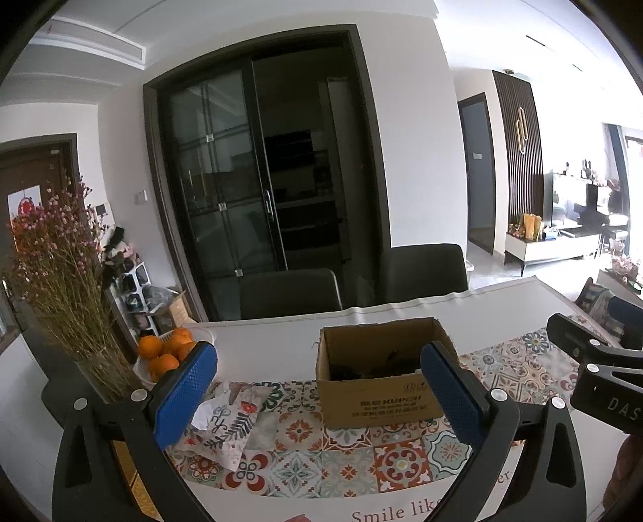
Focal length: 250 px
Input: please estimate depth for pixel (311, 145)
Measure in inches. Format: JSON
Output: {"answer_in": 61.9}
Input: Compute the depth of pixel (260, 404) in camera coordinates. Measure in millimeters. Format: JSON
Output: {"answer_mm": 471}
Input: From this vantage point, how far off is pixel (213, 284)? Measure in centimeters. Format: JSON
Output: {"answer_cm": 184.8}
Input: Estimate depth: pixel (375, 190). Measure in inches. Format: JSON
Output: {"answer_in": 59.7}
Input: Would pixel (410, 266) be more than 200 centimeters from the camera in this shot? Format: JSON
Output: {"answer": false}
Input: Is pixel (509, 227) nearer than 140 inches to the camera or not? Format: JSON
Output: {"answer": true}
